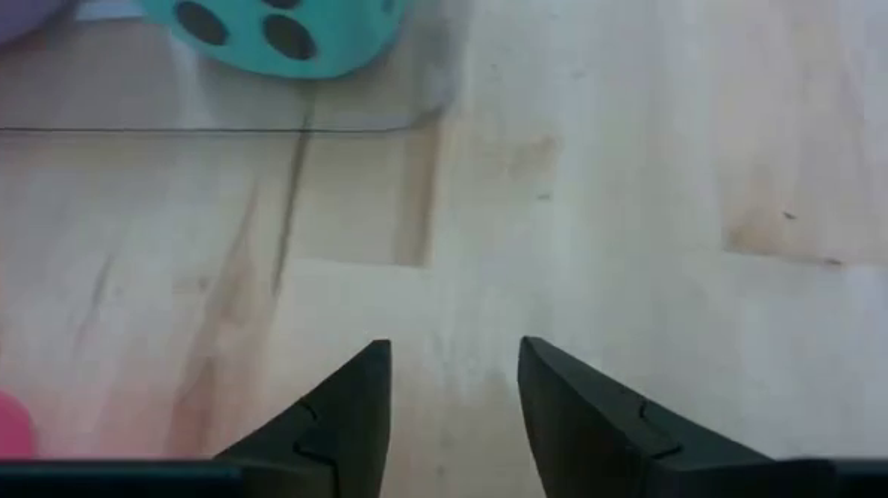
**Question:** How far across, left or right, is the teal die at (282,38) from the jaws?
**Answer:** Left by 4.8 cm

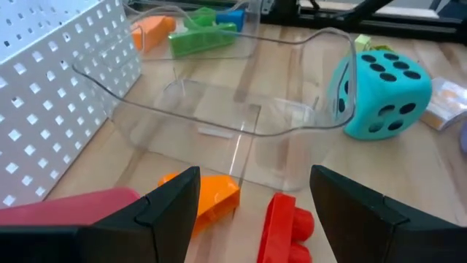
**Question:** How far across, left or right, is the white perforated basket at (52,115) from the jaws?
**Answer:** Left by 19.3 cm

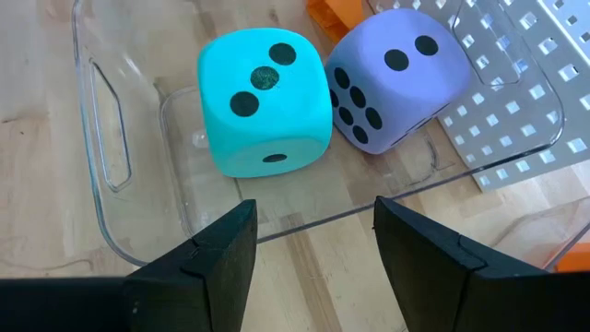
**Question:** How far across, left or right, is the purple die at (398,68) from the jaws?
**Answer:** Right by 5.8 cm

